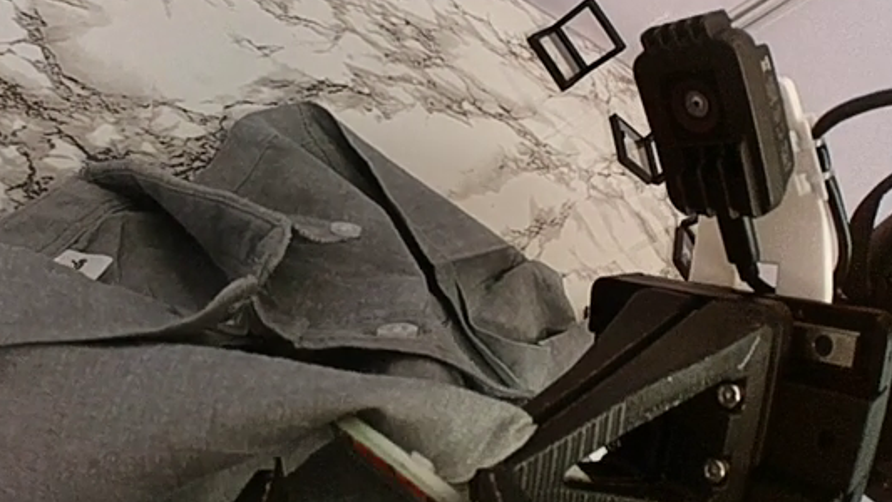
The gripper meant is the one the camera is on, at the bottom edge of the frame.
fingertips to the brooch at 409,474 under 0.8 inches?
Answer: yes
